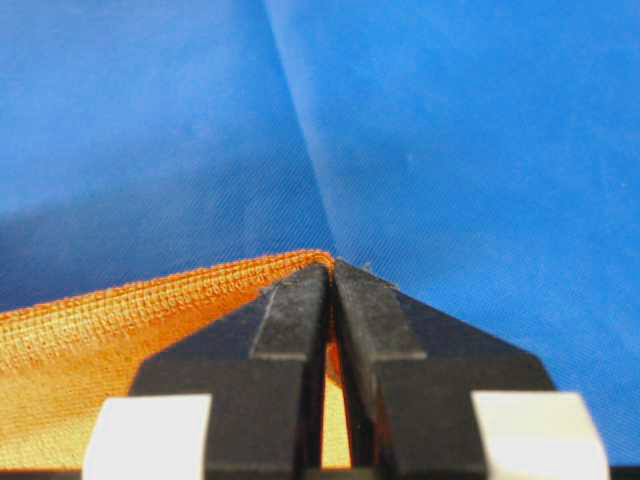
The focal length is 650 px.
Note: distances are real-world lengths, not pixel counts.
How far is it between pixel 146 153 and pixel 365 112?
3.52 inches

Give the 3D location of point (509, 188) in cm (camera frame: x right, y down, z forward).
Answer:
(8.0, -2.5, 26.7)

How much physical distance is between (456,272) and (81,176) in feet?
0.490

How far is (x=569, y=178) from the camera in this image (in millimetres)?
272

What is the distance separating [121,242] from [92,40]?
0.083 meters

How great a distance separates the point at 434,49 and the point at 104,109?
0.458ft

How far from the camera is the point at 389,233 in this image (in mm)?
257

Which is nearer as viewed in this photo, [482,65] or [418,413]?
[418,413]

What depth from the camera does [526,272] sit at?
0.259 meters

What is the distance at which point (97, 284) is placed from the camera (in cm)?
23.7

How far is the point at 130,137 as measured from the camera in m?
0.253

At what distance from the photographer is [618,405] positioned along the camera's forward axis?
247mm

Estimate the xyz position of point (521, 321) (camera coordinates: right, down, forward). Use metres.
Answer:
(0.080, 0.028, 0.253)

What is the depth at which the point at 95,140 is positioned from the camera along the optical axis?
0.251m

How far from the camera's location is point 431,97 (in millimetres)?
274

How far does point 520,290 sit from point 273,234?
0.100 m

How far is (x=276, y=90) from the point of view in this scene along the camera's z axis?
26.5 cm

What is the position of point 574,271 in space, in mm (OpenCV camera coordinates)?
(104, 9, 261)

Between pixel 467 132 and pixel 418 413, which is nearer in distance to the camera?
pixel 418 413

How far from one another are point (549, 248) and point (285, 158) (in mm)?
112
